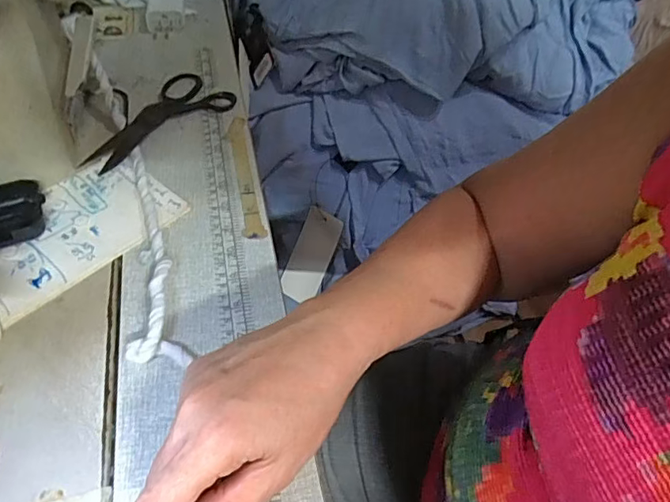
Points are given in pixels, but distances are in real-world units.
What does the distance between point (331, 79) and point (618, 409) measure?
46.7cm

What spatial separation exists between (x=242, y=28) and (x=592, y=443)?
707 mm

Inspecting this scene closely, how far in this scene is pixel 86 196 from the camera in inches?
16.51

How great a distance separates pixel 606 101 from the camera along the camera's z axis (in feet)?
0.964

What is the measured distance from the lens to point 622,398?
0.234m

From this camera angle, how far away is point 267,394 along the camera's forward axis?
23.4 centimetres

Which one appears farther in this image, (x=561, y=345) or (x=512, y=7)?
(x=512, y=7)

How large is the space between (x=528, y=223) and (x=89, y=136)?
1.265 ft

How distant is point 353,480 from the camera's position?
1.555 feet

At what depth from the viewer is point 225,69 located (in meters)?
0.568

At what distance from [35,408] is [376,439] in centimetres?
28.5

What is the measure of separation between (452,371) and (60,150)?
40.6cm

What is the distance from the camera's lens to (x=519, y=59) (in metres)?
0.562

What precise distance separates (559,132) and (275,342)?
0.215 m

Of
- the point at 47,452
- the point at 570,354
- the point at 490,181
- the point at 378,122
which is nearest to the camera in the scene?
the point at 570,354

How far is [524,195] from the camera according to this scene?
13.02 inches

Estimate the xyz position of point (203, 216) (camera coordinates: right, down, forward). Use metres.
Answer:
(-0.106, -0.028, 0.416)

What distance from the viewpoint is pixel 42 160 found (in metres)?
0.407

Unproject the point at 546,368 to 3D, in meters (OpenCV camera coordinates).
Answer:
(0.109, 0.061, 0.274)

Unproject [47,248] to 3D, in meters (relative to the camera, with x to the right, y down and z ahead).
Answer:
(-0.215, -0.002, 0.380)

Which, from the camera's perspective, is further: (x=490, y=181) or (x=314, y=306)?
(x=490, y=181)

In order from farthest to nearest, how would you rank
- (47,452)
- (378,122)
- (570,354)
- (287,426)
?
(378,122), (47,452), (570,354), (287,426)
